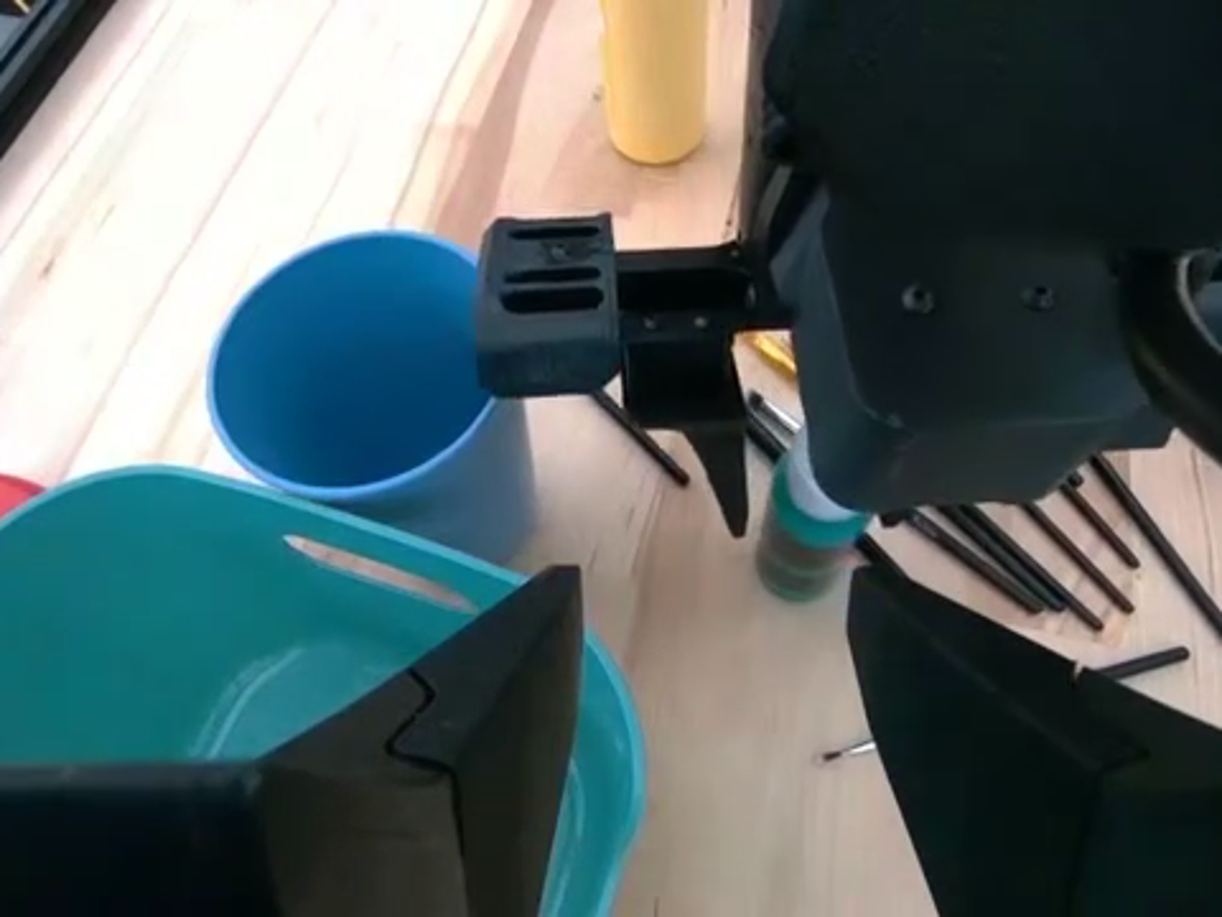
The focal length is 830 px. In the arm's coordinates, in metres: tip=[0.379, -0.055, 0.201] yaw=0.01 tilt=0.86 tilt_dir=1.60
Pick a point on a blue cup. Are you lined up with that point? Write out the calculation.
Blue cup: pixel (347, 370)
Going straight down, the gripper lands at: (692, 802)
Gap right in the picture ≈ -0.116 m
Gap up in the picture ≈ 0.129 m
Picture right, in the arm's axes = (cos(yaw), sin(yaw)) = (cos(0.01), sin(0.01)) = (1.000, 0.010)
Picture up, in the arm's axes = (-sin(yaw), cos(yaw)) = (-0.010, 1.000)
Move = gap right · picture right + gap up · picture up = -0.116 · (1.000, 0.010) + 0.129 · (-0.010, 1.000) = (-0.117, 0.128) m
Goal = tip + move = (0.379, -0.055) + (-0.117, 0.128) = (0.262, 0.073) m
Length of the move = √((-0.117)² + 0.128²) = 0.173 m
Lined up (within 0.02 m)? 0.173 ≥ 0.02, so no
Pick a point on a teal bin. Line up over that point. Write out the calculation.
Teal bin: pixel (184, 640)
Going straight down, the gripper lands at: (692, 802)
Gap right in the picture ≈ -0.173 m
Gap up in the picture ≈ 0.048 m
Picture right, in the arm's axes = (cos(yaw), sin(yaw)) = (cos(0.01), sin(0.01)) = (1.000, 0.010)
Picture up, in the arm's axes = (-sin(yaw), cos(yaw)) = (-0.010, 1.000)
Move = gap right · picture right + gap up · picture up = -0.173 · (1.000, 0.010) + 0.048 · (-0.010, 1.000) = (-0.173, 0.046) m
Goal = tip + move = (0.379, -0.055) + (-0.173, 0.046) = (0.206, -0.009) m
Length of the move = √((-0.173)² + 0.046²) = 0.179 m
Lined up to begin with (within 0.02 m)? 0.179 ≥ 0.02, so no
